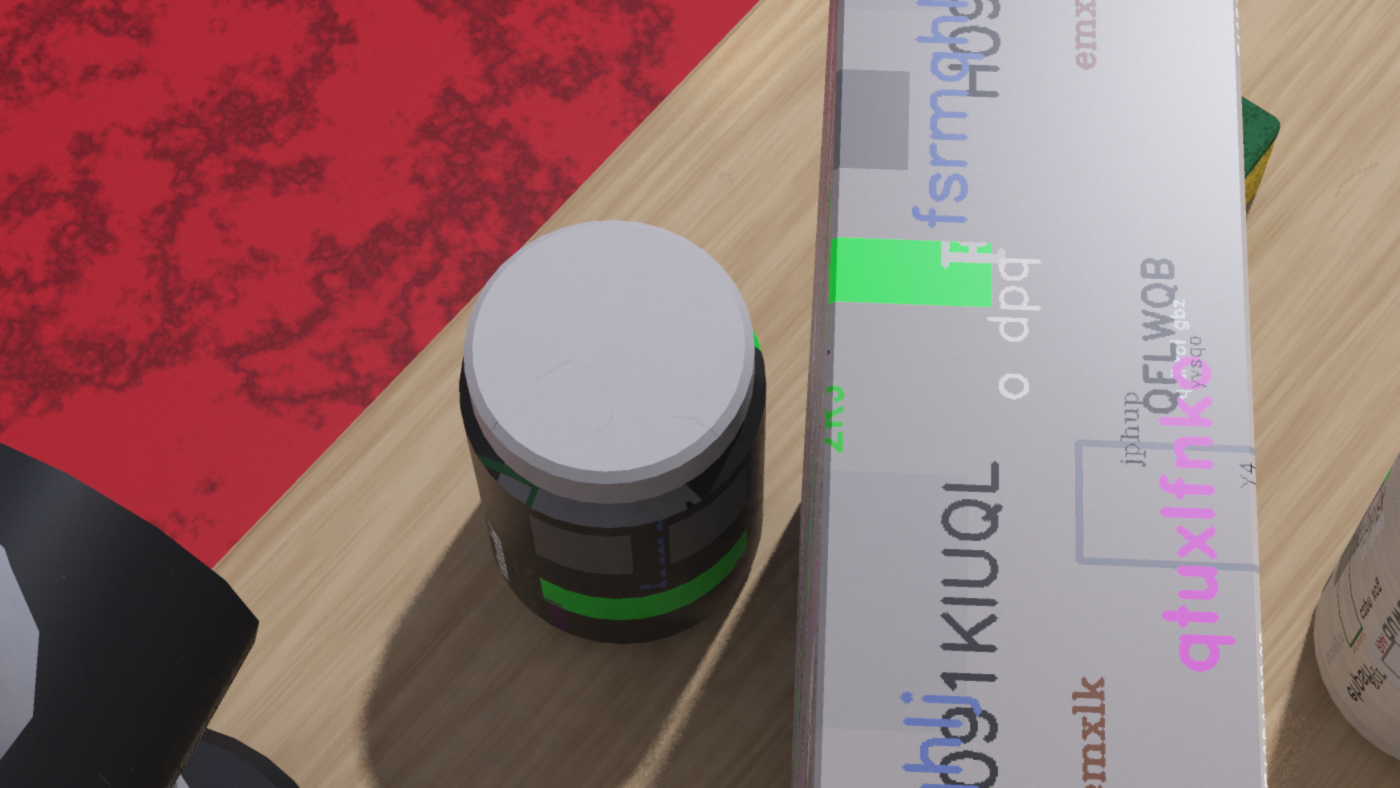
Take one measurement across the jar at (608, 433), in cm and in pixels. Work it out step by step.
True size ≈ 6.4 cm
Edge pixels: (473, 464), (765, 398)
Size in the image = √((765 - 473)² + (464 - 398)²) = 299 px
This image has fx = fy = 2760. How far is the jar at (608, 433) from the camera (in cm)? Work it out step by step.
Distance from the camera = focal length · true size / size in the image = 2760 · 6.4 / 299 = 59.1 cm
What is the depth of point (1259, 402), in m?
0.682
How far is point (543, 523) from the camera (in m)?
0.590
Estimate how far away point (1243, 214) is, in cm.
34.7
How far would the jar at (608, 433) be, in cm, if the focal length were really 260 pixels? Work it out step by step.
Distance from the camera = focal length · true size / size in the image = 260 · 6.4 / 299 = 5.6 cm
